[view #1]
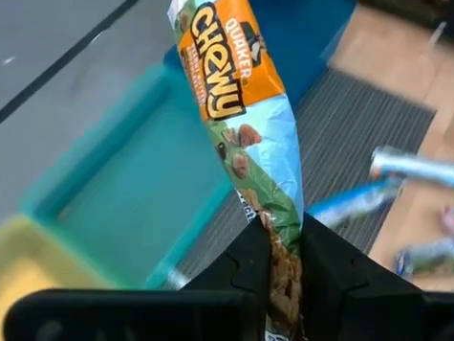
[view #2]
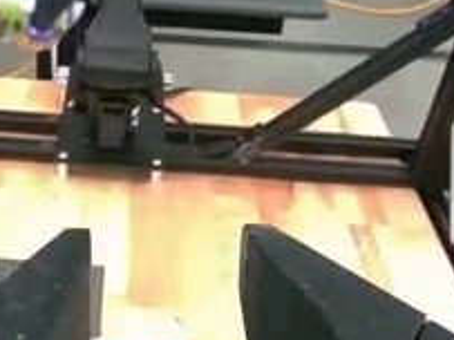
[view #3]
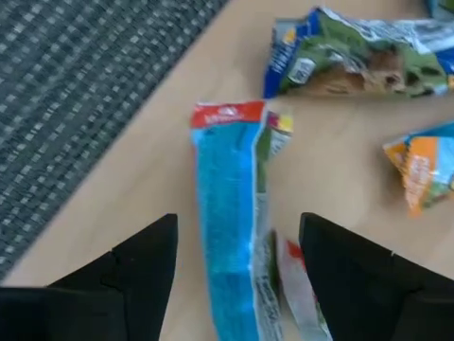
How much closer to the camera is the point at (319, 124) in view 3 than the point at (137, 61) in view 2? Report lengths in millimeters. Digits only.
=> 601
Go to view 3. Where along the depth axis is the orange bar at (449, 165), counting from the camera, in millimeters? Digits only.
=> 143
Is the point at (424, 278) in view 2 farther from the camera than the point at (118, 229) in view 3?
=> yes
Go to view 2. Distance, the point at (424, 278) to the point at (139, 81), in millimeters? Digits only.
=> 349
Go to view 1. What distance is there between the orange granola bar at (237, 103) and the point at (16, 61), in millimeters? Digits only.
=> 2097
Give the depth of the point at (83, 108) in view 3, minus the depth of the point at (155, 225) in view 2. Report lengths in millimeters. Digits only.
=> -650
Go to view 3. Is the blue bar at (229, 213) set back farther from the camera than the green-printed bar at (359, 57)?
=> no
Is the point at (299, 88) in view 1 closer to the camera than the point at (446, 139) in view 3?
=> no
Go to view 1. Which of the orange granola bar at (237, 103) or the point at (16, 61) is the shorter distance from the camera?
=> orange granola bar at (237, 103)
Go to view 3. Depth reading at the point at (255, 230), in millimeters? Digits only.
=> 111
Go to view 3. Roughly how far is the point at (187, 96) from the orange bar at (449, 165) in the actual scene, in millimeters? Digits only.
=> 120
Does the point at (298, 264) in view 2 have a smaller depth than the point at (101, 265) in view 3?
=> no
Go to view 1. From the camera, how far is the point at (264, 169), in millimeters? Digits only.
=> 89
